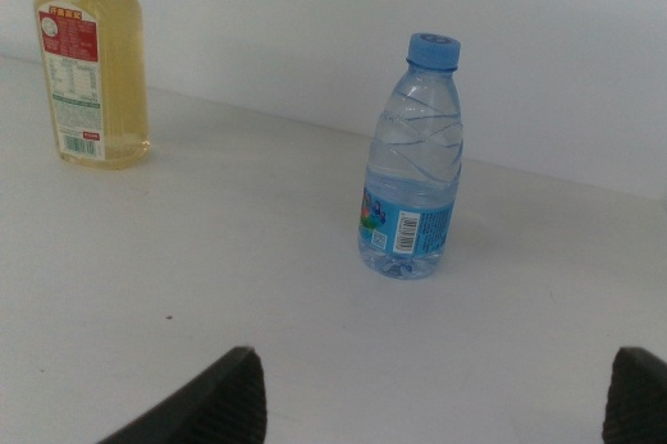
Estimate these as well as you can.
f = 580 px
Sweeping your gaze from the left side of the picture, which of the blue cap at (x=433, y=53) or the yellow juice bottle at (x=90, y=30) would you notice later?
Answer:
the blue cap
To push the yellow juice bottle at (x=90, y=30) away from the gripper, which side of it should your hand go on, right or left, as seen from the camera?
Answer:
right
